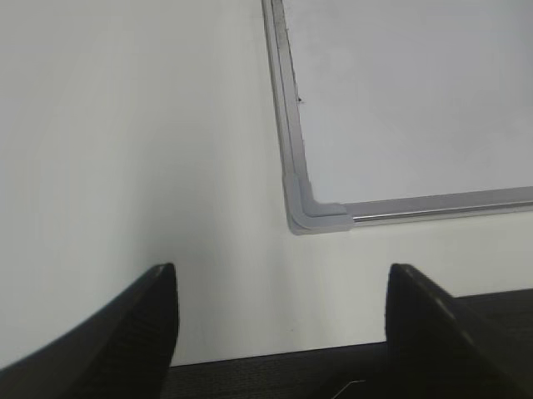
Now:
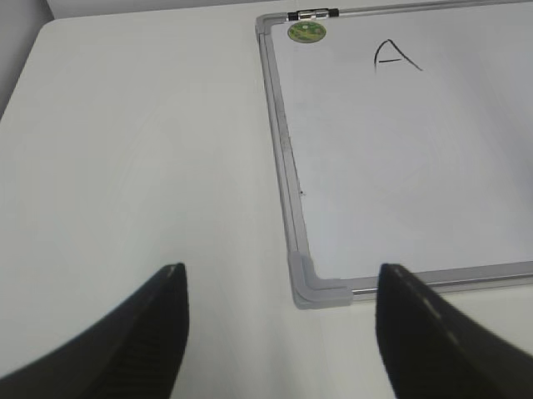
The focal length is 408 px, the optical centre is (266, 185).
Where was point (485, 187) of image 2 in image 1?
[512, 95]
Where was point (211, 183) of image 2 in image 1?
[193, 86]
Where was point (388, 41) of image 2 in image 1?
out of view
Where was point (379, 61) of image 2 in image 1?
out of view
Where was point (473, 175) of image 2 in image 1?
[500, 80]
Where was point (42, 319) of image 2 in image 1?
[11, 246]
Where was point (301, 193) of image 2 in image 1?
[299, 101]
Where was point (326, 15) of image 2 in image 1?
out of view
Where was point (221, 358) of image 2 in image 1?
[211, 287]
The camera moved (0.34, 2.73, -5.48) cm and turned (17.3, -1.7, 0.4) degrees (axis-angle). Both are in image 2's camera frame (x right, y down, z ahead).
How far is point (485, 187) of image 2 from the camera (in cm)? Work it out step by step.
Same point in image 1: (512, 95)
Lens distortion: small
Corrected for the turn = (512, 95) rotated by (-17.3, 1.7, -0.4) degrees = (523, 217)
Shift in x = 523 - 485 = 38 px
Pixels from centre = 523 - 266 = 257 px
Depth = (focal length × move right - pixels from centre × move ahead) / shift = (408 × 0.34 - 257 × (-5.48)) / 38 = (138.72 - (-1408.36)) / 38 = 1547.08 / 38 = 40.7 cm
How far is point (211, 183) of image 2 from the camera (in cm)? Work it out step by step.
Same point in image 1: (193, 86)
Lens distortion: small
Corrected for the turn = (193, 86) rotated by (-17.3, 1.7, -0.4) degrees = (207, 212)
Shift in y = 212 - 183 = 29 px
Pixels from centre = 212 - 185 = 27 px
Depth = (focal length × move down - pixels from centre × move ahead) / shift = (408 × 2.73 - 27 × (-5.48)) / 29 = (1113.84 - (-147.96)) / 29 = 1261.8 / 29 = 43.5 cm
